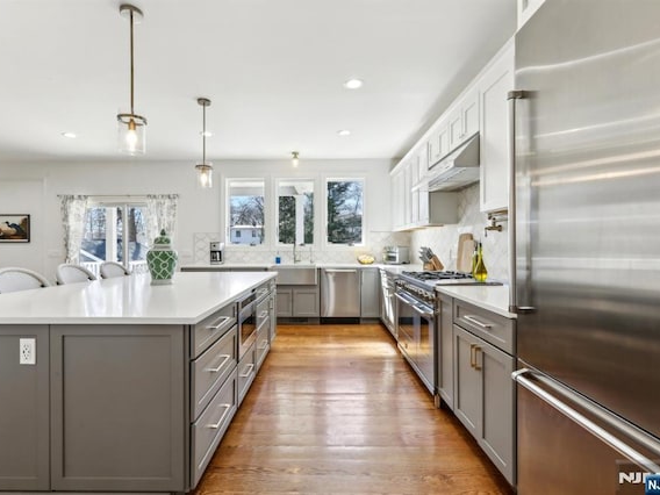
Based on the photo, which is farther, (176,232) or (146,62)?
(176,232)

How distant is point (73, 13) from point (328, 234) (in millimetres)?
4352

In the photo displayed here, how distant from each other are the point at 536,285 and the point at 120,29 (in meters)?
2.86

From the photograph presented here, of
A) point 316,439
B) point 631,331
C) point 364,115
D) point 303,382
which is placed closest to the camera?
point 631,331

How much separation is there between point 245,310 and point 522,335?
176 centimetres

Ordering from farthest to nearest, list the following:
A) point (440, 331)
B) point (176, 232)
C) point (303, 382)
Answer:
point (176, 232), point (303, 382), point (440, 331)

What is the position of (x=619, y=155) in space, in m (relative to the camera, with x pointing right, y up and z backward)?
(0.66, 0.21, -0.81)

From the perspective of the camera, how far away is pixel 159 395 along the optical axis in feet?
4.65

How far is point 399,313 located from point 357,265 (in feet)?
5.90

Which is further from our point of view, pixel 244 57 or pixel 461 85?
pixel 461 85

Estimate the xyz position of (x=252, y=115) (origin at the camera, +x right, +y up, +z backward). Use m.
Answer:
(-0.87, 1.49, -3.86)

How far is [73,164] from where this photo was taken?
19.2ft

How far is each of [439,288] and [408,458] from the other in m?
1.03

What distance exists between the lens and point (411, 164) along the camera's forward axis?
452 centimetres

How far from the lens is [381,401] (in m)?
2.58

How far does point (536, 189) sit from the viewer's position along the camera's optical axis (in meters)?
1.14

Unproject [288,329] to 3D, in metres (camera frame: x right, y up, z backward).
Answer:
(-0.60, -1.18, -4.97)

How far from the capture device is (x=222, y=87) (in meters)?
3.16

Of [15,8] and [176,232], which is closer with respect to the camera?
[15,8]

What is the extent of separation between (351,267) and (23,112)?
4421 mm

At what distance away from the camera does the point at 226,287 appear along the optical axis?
2415 mm

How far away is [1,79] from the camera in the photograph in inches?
116

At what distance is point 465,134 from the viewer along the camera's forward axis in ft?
9.06
